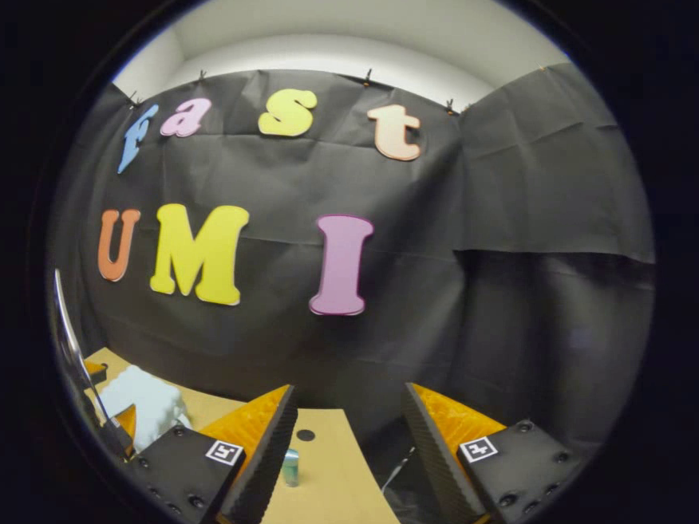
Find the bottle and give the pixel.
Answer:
[291, 466]

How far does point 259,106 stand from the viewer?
75.4 cm

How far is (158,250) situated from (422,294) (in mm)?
890

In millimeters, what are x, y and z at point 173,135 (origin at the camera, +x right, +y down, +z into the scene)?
(-634, -563, 694)

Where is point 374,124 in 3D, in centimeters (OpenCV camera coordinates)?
(9.1, -57.7, 84.2)

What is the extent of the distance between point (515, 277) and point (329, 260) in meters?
0.584

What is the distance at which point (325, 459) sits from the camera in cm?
50.4

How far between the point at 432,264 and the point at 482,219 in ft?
0.825

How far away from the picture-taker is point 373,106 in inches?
33.35

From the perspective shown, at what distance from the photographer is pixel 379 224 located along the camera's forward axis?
0.813 m

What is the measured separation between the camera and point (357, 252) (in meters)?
0.794

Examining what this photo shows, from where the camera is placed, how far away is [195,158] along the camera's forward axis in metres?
0.721

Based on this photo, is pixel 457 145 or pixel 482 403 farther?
pixel 457 145

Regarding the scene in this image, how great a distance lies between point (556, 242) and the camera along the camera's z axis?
548mm

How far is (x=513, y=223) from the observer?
0.689 meters

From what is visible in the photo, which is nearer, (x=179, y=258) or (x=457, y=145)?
(x=179, y=258)

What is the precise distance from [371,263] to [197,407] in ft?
2.592
